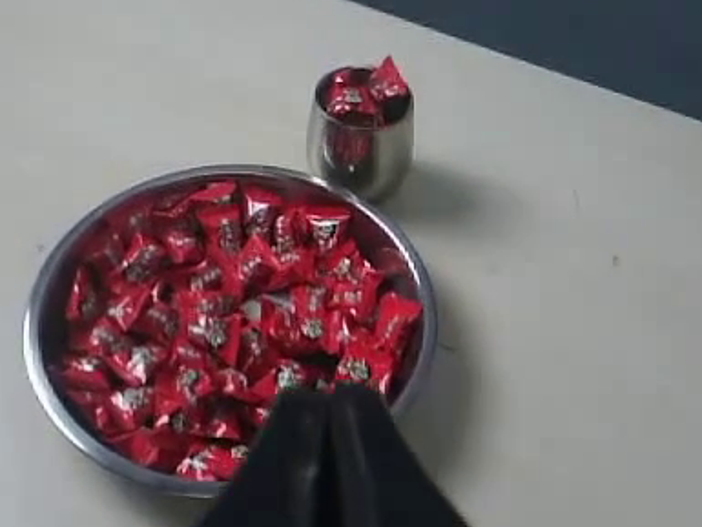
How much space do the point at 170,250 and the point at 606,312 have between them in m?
0.278

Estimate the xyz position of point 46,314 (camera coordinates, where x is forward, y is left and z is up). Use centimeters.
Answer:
(50.9, 17.2, -2.9)

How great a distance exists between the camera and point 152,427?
0.492 metres

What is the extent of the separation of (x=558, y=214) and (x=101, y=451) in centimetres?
34.9

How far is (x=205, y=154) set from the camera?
2.134 feet

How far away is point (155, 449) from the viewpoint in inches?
18.64

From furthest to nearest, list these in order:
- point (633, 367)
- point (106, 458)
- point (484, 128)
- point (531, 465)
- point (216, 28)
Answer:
point (216, 28) > point (484, 128) > point (633, 367) > point (531, 465) > point (106, 458)

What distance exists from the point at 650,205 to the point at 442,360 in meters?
0.209

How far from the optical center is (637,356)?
55.7 centimetres

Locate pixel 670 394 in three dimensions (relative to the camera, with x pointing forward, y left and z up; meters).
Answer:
(0.541, -0.188, -0.077)

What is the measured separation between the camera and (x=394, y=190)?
2.053 ft

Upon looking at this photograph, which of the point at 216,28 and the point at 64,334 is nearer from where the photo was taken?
the point at 64,334

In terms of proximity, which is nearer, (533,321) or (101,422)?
(101,422)

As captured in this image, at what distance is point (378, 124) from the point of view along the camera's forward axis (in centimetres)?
57.7

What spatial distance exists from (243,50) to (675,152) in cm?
34.9

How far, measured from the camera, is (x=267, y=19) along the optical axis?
0.762m

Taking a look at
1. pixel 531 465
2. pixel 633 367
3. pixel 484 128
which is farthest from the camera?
pixel 484 128

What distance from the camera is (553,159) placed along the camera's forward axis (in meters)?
0.668

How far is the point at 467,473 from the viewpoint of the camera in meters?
0.501

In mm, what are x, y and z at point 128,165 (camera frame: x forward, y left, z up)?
(638, 159, 71)

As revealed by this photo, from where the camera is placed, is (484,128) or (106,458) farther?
(484,128)

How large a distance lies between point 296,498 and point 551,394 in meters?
0.467

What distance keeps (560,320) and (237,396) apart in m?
0.212
